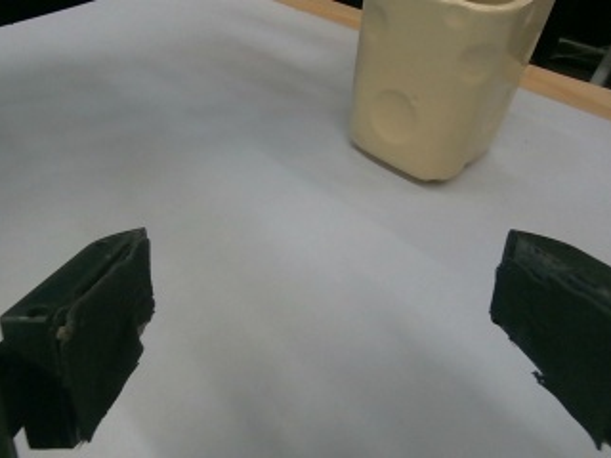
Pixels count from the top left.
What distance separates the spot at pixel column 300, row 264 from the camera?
22.4 centimetres
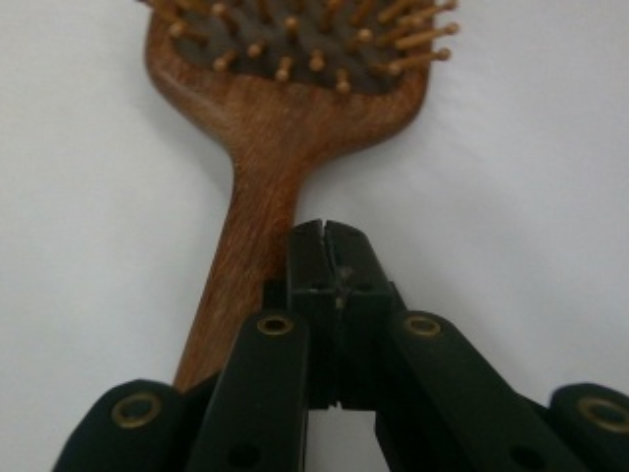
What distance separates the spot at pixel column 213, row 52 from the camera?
10.0 centimetres
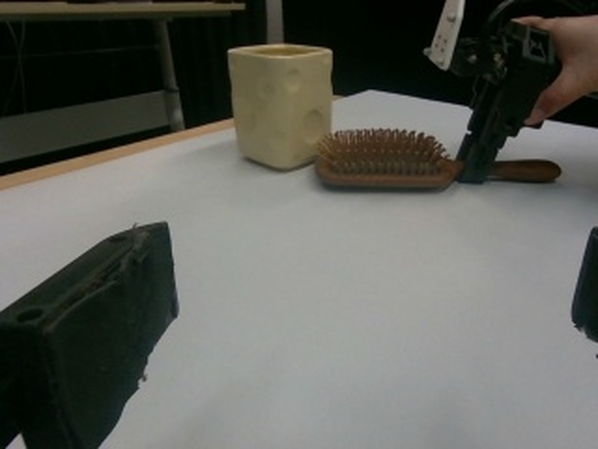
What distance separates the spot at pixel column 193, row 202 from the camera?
35.5 centimetres
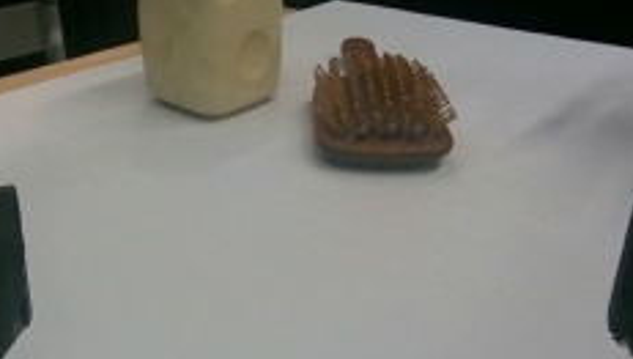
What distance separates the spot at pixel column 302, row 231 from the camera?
29.2 centimetres
